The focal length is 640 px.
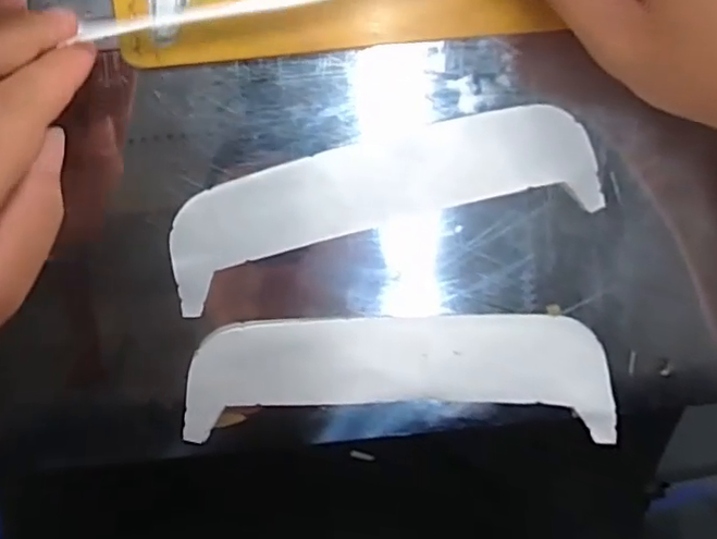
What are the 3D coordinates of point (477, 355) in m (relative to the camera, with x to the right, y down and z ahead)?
(0.053, 0.038, 0.314)

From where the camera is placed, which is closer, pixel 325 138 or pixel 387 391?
pixel 325 138

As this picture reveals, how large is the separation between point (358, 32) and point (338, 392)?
6.51 inches

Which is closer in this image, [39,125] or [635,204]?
[39,125]

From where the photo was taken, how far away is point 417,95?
279 millimetres

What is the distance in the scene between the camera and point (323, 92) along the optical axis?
0.899 ft

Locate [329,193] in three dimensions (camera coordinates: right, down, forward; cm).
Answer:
(-1.4, -3.5, 28.7)

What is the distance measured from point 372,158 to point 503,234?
0.234 feet

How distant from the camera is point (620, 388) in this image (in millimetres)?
334

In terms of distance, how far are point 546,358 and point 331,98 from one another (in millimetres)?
159

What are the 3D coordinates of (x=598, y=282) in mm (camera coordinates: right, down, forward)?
(111, 4, 318)

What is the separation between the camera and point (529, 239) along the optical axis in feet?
1.010

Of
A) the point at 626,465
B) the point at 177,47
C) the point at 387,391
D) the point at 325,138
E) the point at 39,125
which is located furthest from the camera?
the point at 626,465

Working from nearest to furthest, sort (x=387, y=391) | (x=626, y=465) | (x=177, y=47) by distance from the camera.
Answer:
(x=177, y=47), (x=387, y=391), (x=626, y=465)

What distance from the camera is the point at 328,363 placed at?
307mm

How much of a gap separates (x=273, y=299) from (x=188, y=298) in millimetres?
220

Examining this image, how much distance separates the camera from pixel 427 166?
0.948ft

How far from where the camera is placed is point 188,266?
28.5 cm

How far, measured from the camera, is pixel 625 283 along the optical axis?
0.322m

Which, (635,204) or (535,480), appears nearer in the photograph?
(635,204)

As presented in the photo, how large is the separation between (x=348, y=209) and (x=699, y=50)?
14.5 cm

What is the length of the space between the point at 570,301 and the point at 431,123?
0.108 meters

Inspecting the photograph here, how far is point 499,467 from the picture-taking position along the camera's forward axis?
0.503m
